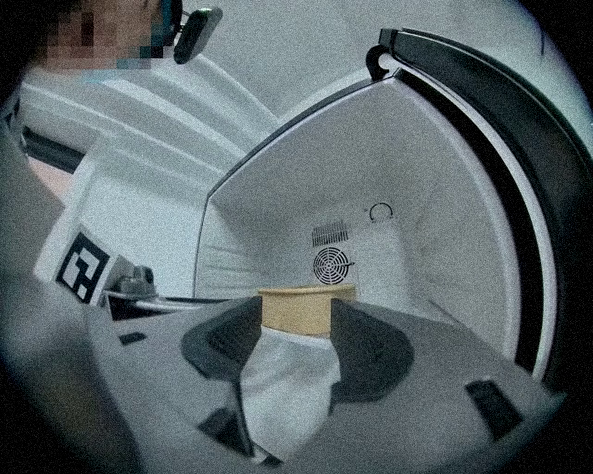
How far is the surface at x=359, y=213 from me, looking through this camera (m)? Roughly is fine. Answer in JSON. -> {"value_m": 0.28}
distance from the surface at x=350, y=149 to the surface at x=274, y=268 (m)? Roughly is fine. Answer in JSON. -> {"value_m": 0.34}
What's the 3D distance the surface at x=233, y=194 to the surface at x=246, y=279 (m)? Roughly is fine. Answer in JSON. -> {"value_m": 0.20}
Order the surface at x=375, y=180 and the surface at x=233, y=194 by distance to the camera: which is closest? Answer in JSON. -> {"value": "surface at x=375, y=180"}
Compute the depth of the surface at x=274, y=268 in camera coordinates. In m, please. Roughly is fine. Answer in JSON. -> {"value_m": 0.39}
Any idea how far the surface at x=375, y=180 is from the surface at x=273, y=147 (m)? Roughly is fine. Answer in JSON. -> {"value_m": 0.19}
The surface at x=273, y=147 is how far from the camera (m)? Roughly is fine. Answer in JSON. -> {"value_m": 0.18}
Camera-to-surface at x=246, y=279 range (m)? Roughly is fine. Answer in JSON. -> {"value_m": 0.32}
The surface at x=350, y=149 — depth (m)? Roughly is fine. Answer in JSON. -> {"value_m": 0.18}
